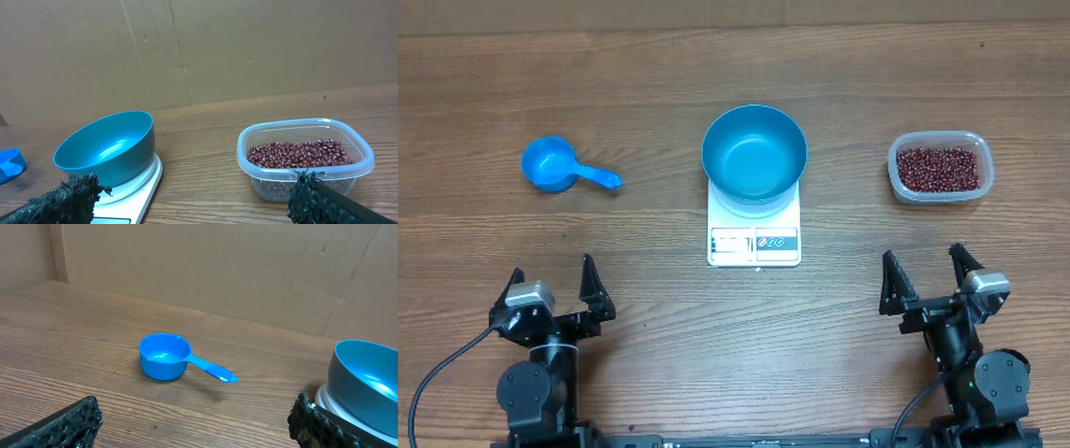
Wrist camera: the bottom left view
- how much do we shift the wrist sideways to center the fingers on the small blue handled scoop seen at column 167, row 355
Give it in meters. Number only. Count right as positive.
= -0.06
- What advance is still needed to bring the fingertips level with the small blue handled scoop seen at column 167, row 355? Give it in meters. Number only.
= 0.26
